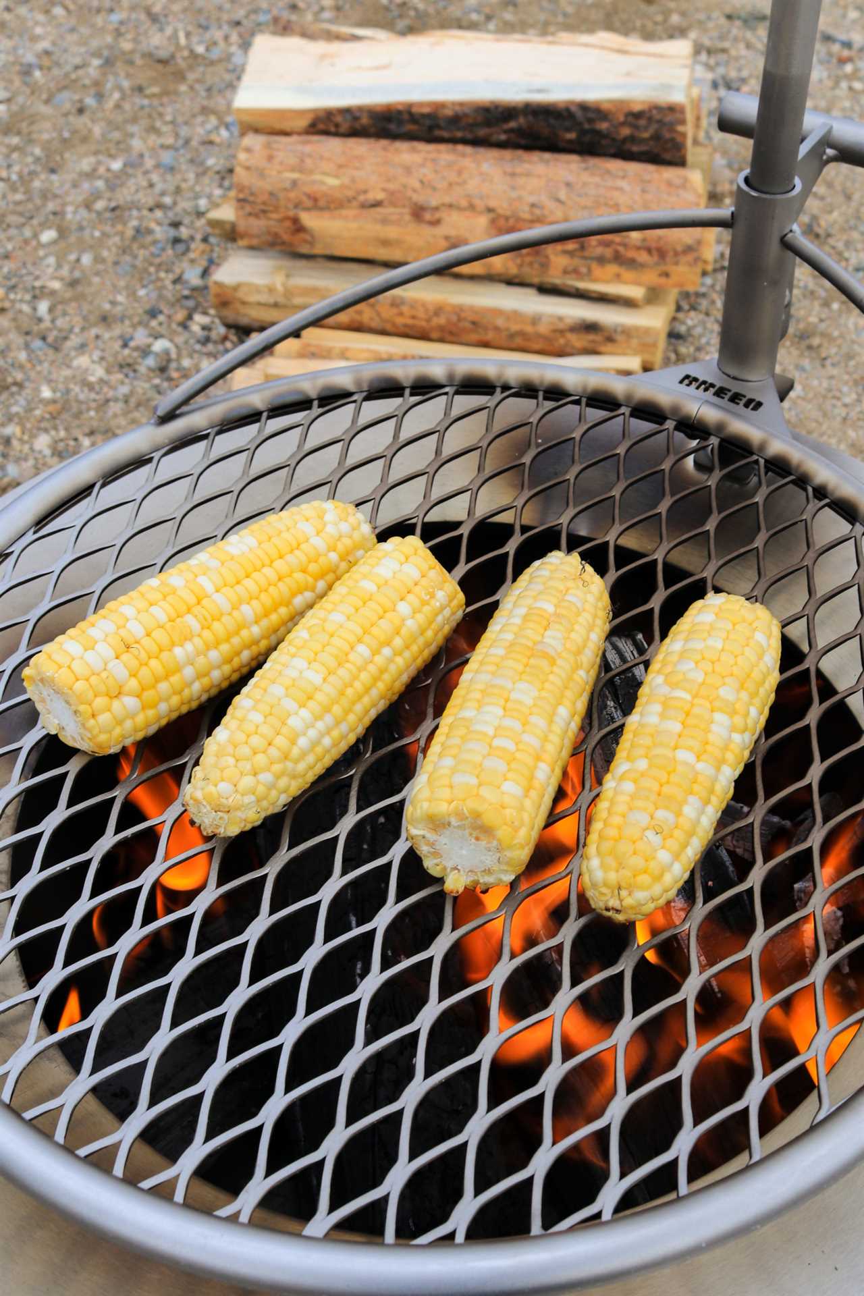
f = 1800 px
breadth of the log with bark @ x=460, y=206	0.11 m.
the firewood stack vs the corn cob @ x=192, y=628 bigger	The firewood stack.
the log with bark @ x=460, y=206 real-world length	0.39 m.
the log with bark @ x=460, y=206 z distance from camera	1.49 m.
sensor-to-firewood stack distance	1.48 m.
